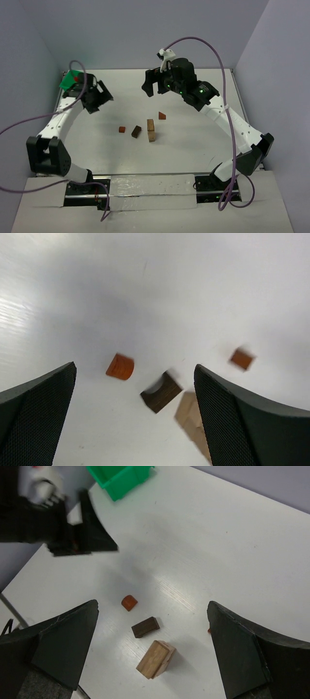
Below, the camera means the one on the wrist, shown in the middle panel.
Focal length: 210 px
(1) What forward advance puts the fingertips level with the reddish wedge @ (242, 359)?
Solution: About 13cm along the axis.
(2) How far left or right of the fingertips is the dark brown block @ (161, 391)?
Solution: Approximately 4cm right.
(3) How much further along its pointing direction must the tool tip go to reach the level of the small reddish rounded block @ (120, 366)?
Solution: 8cm.
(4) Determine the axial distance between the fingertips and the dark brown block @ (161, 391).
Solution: 6cm more.
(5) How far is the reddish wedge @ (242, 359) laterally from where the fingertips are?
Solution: About 18cm right, I think.
